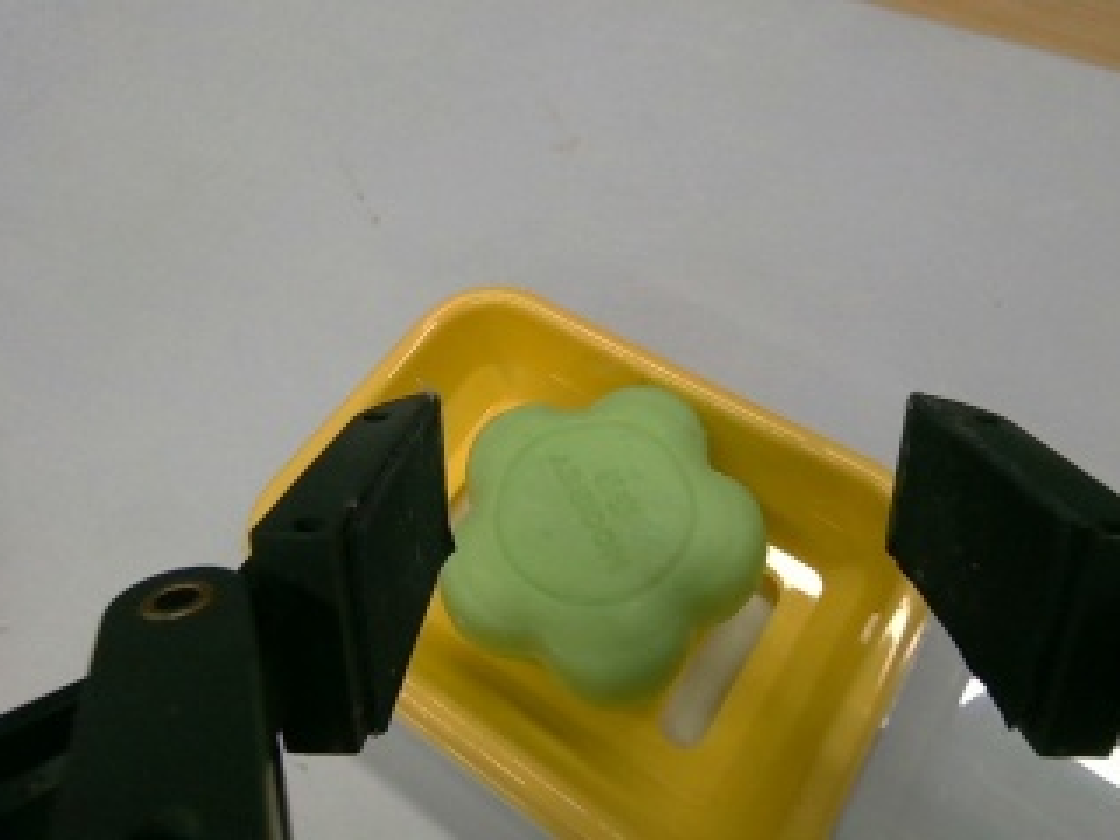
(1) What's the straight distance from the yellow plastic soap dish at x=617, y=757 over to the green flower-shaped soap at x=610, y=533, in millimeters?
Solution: 51 mm
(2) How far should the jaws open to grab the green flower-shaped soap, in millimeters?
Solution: 60 mm
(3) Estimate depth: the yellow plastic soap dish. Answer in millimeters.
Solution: 157 mm
